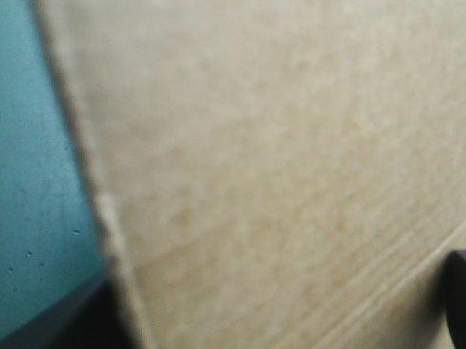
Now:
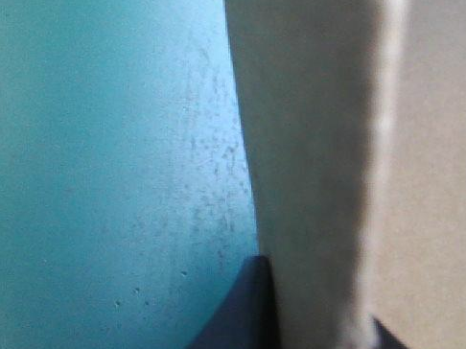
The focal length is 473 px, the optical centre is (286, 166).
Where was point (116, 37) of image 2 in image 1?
out of view
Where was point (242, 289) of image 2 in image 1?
on the gripper
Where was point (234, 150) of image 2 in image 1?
hidden
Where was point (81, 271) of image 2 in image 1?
out of view
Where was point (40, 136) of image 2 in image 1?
out of view
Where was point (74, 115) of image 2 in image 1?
out of view
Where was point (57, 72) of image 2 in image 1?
out of view
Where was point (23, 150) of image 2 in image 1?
out of view
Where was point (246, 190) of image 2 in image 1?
hidden
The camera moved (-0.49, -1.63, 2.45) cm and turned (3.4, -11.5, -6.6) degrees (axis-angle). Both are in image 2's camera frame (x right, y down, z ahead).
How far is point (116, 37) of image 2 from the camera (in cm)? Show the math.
In image 1: out of view, so can't triangulate
Depth ≈ 36.5 cm
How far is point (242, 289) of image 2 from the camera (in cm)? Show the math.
In image 1: it moves with the camera, so can't triangulate
Depth ≈ 9.8 cm
